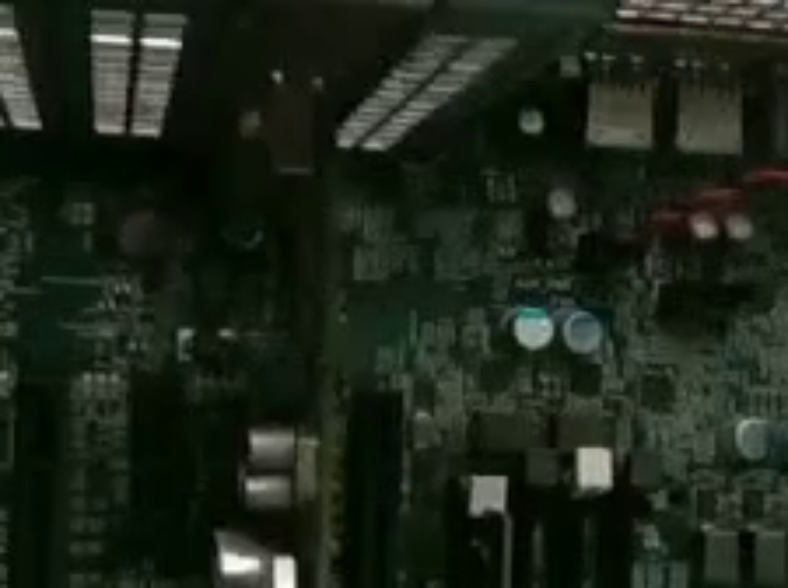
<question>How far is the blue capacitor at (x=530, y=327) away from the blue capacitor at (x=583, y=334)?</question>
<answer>11 mm.</answer>
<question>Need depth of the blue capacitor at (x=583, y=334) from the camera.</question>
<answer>266 mm.</answer>
